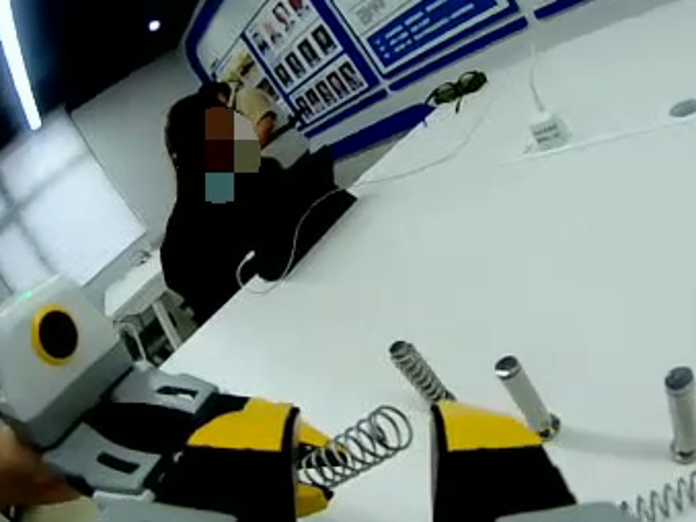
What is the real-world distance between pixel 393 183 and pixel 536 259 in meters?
0.45

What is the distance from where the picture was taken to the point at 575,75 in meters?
0.62

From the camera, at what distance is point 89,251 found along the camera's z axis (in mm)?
3972

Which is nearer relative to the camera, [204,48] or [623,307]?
[623,307]

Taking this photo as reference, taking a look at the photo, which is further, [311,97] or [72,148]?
[72,148]

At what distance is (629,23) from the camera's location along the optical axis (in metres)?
0.68

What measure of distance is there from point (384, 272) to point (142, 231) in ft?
14.54

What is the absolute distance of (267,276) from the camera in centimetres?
71.1

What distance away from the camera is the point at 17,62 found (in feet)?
7.17

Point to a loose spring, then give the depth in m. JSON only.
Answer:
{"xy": [684, 488], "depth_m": 0.120}

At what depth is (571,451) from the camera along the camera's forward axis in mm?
179

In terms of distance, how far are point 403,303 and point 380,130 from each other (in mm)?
3116

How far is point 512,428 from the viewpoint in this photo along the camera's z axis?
8.9cm

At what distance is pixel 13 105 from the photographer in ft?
10.98

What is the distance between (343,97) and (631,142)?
125.32 inches

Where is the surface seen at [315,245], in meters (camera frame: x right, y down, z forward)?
(-0.056, -0.026, 0.740)

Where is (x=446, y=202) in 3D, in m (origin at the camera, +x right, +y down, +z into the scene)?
(0.125, -0.073, 0.536)
